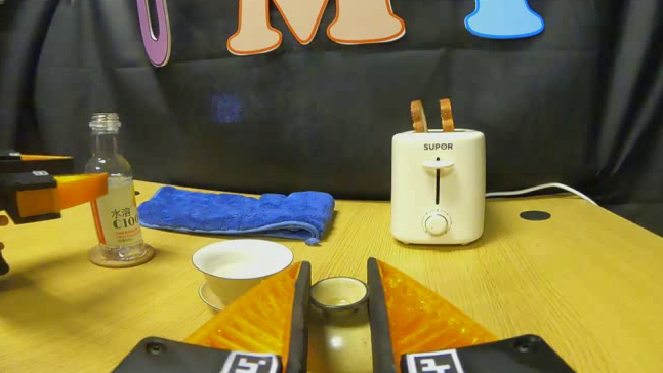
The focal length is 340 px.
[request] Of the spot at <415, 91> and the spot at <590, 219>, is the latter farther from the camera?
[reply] no
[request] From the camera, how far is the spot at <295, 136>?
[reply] 70 centimetres
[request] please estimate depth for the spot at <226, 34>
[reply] 66 centimetres
